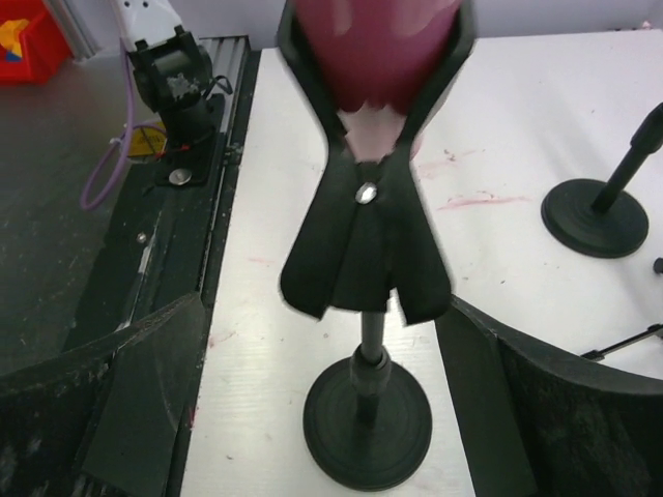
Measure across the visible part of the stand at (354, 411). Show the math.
True size: about 10.7 cm
Edge pixels: (305, 437), (415, 380)
Size in the image = sqrt((415 - 305)^2 + (437 - 380)^2) = 124 px
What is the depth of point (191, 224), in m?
0.49
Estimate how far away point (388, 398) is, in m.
0.35
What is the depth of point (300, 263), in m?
0.10
